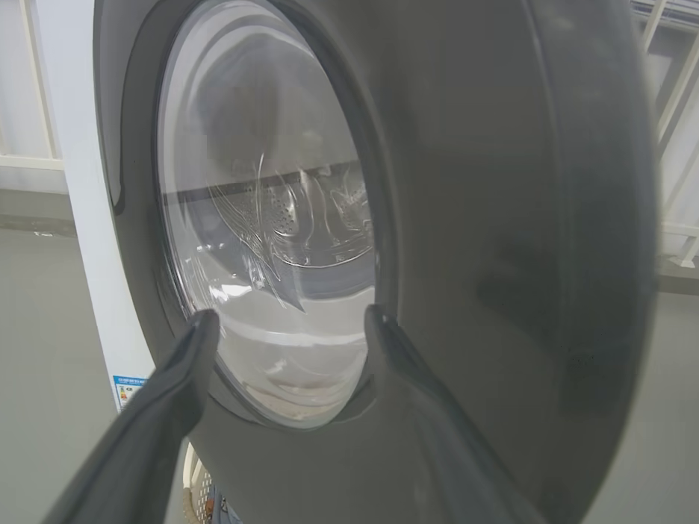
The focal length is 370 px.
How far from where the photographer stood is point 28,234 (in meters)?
1.12

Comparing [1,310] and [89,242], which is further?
[1,310]

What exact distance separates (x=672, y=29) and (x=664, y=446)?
1.07 m

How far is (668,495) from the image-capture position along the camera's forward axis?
67.2cm

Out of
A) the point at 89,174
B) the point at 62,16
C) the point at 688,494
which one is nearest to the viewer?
the point at 62,16

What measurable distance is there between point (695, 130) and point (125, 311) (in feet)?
5.34

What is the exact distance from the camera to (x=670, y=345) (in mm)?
1077

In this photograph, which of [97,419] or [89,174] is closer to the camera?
[89,174]

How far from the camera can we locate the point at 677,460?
73.7cm

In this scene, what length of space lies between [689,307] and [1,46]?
227.5cm

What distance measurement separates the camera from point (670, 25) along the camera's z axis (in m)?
1.04

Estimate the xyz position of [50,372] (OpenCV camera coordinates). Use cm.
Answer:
(-59.9, 22.6, 67.1)

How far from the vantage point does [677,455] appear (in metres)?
0.75

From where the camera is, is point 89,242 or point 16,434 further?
point 16,434

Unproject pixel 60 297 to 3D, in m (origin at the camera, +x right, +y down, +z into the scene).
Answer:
(-0.754, 0.095, 0.876)

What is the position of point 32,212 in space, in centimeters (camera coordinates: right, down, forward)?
(-107.1, -16.7, 111.1)

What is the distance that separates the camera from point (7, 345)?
2.314ft

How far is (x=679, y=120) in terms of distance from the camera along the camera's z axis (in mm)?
1196

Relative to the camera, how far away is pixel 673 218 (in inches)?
53.45

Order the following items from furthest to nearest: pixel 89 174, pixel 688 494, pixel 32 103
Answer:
pixel 32 103 → pixel 688 494 → pixel 89 174

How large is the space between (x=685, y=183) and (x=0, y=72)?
219.9 cm

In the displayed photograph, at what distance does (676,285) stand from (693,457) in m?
0.80

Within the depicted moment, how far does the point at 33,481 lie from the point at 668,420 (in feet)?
3.87
